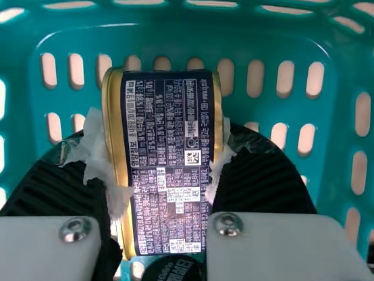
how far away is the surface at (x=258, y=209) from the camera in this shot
82 mm

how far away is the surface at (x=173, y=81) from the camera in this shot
104 mm

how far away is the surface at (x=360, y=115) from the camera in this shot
148 mm

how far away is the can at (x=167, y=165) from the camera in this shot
110 mm

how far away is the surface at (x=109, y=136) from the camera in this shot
106 mm

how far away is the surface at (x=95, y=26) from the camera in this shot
146 mm

